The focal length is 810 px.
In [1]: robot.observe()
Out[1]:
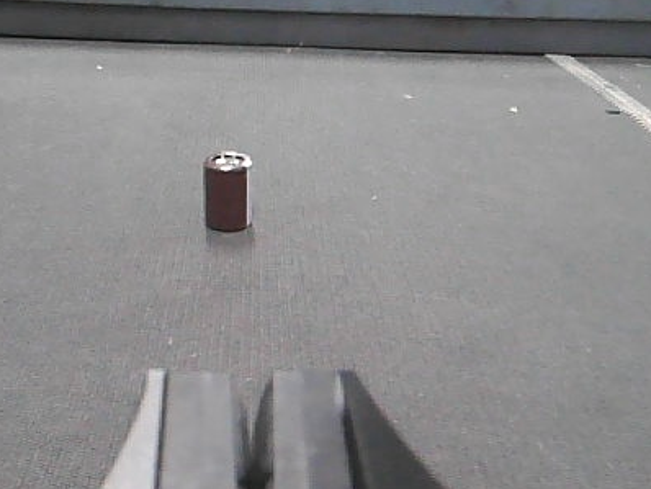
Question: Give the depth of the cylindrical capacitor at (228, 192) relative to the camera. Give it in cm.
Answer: 49.3 cm

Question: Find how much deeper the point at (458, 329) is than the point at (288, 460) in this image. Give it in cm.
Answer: 33.1 cm

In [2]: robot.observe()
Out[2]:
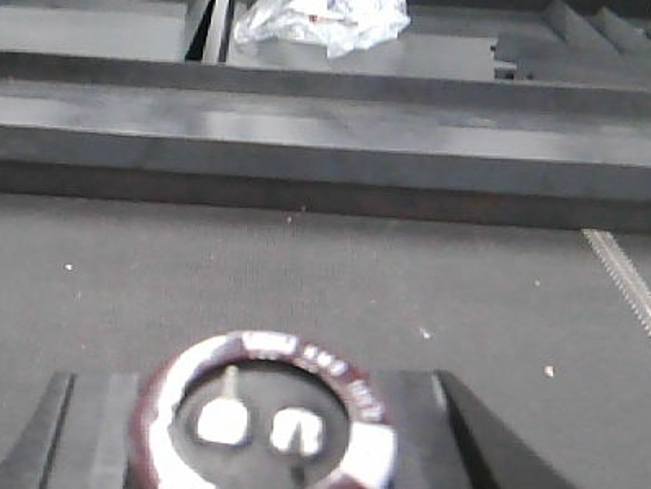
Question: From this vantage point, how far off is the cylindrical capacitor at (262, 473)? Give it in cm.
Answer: 8.6 cm

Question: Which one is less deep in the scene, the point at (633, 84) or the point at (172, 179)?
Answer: the point at (172, 179)

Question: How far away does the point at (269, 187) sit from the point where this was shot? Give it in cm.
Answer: 80.8 cm

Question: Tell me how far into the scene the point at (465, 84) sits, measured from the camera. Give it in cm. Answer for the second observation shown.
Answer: 105.2 cm

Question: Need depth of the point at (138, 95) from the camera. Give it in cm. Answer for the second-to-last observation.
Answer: 73.8 cm

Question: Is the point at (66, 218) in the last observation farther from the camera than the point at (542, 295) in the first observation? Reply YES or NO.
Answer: YES

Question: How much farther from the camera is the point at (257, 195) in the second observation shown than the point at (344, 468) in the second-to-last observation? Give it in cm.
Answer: 72.0 cm

